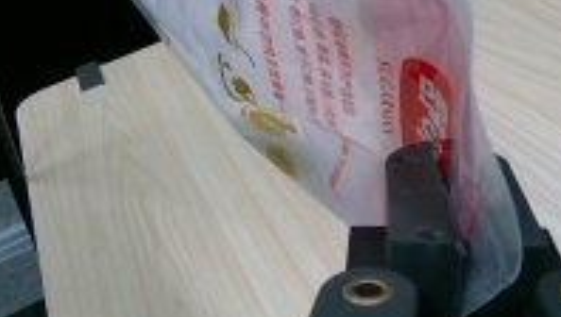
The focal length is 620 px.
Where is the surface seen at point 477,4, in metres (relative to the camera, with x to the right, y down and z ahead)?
(0.168, -0.132, 0.506)

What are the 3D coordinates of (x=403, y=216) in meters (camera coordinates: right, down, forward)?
(0.017, 0.008, 0.084)

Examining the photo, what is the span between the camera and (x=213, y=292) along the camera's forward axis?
0.350 meters

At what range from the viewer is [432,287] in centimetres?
7.8

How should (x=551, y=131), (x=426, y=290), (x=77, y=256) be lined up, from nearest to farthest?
(x=426, y=290)
(x=551, y=131)
(x=77, y=256)

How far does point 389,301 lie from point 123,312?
31.4cm

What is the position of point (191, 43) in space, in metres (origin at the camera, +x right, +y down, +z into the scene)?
(-0.023, -0.030, 0.169)

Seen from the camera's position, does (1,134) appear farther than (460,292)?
Yes

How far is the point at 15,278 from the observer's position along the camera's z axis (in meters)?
1.333

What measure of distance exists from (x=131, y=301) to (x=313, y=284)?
10.4 cm

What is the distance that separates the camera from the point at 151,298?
1.185 ft

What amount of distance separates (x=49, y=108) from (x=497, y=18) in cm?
38.3

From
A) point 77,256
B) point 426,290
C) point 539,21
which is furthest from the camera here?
point 539,21

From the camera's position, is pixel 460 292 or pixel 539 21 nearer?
pixel 460 292

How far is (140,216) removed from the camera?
1.371ft

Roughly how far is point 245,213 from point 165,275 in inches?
2.31

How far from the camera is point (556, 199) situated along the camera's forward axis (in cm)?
32.7

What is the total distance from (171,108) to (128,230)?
0.427ft

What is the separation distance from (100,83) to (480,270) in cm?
53.0

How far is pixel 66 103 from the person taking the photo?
0.561m

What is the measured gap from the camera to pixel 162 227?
40.4 cm

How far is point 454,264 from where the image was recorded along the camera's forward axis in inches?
3.02

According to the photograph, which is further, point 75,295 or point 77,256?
point 77,256
